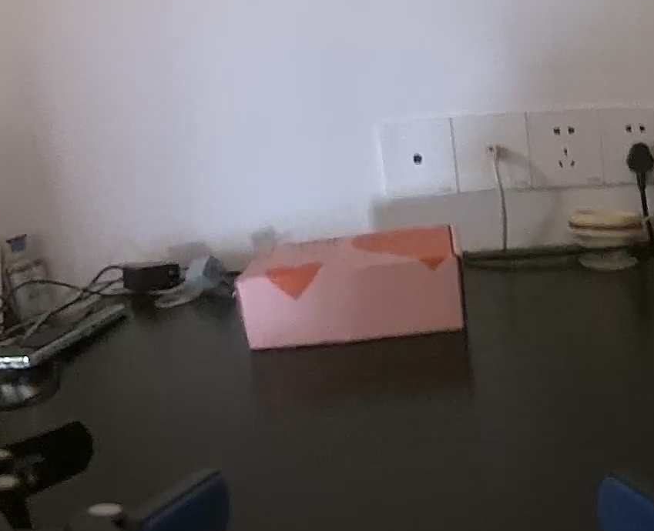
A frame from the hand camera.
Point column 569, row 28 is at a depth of 0.570 meters.
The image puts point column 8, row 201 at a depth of 0.834 meters.
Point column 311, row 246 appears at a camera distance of 0.509 meters.
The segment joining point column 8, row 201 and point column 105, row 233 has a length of 0.218 meters.
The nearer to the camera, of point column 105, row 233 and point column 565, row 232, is point column 565, row 232.
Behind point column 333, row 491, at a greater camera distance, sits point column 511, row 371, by 0.088 meters.
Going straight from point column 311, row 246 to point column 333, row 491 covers 0.281 meters.
